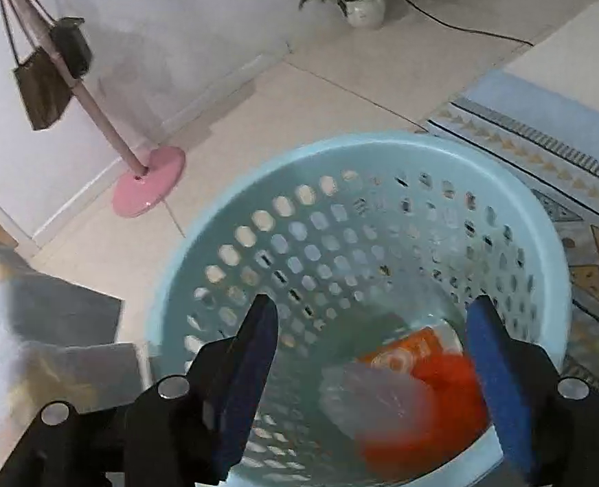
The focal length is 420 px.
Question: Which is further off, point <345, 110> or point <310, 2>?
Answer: point <310, 2>

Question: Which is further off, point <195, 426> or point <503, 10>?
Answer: point <503, 10>

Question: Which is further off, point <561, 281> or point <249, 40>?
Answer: point <249, 40>

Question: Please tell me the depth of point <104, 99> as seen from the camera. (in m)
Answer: approximately 1.59 m

